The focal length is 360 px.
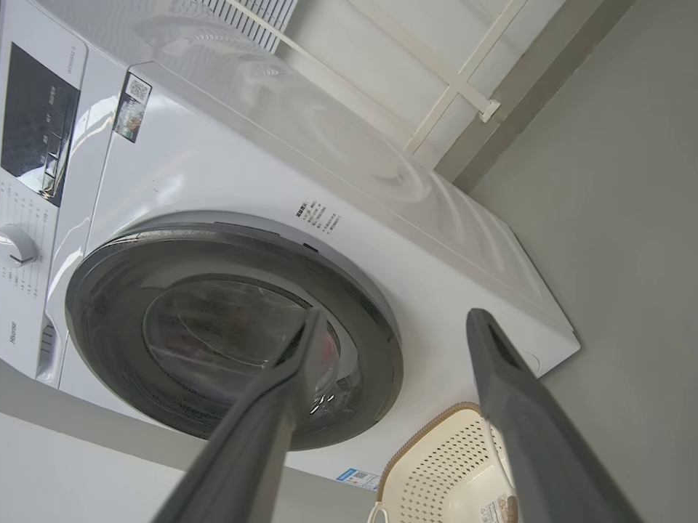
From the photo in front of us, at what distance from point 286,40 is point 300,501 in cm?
156.9

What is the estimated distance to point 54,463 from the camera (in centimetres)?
155.9

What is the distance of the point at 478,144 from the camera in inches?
46.58

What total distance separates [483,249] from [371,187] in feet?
0.798

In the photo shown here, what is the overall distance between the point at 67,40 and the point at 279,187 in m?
0.236

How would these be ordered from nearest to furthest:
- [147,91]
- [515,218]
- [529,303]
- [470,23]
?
[147,91] → [529,303] → [515,218] → [470,23]

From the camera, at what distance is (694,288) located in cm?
44.6

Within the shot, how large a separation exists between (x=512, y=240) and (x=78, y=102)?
0.785m

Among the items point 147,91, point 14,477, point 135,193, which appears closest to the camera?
point 147,91

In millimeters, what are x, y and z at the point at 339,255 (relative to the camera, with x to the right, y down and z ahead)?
(-12, -7, 460)

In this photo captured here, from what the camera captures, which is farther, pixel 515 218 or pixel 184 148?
pixel 515 218

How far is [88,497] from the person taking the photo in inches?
63.06

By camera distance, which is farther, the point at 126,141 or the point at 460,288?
the point at 460,288

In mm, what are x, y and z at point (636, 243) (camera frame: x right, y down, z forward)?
(491, -33, 565)

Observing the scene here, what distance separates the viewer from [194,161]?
0.419m

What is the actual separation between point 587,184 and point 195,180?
0.766 m

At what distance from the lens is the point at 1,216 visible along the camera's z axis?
493 mm

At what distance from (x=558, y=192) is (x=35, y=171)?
937mm

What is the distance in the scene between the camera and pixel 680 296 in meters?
0.458

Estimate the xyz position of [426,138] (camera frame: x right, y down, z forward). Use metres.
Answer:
(0.292, -0.464, 1.369)

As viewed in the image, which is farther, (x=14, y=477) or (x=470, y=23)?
(x=14, y=477)

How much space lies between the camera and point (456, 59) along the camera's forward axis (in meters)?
1.206

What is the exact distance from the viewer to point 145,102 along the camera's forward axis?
0.390 meters
